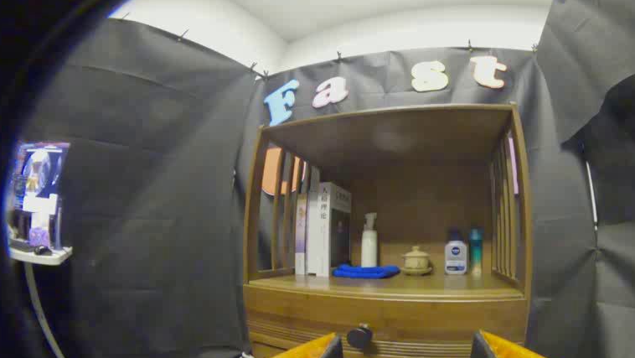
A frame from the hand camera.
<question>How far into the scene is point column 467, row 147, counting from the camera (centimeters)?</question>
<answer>61.3 cm</answer>
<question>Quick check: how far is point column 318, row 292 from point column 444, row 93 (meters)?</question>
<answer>1.160 m</answer>
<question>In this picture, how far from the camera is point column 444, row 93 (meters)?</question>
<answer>1.152 m</answer>
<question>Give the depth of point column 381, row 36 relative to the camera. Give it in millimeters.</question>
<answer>1598 mm</answer>
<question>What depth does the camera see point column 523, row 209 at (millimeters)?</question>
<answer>341 mm</answer>
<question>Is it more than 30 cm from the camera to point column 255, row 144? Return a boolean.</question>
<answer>true</answer>
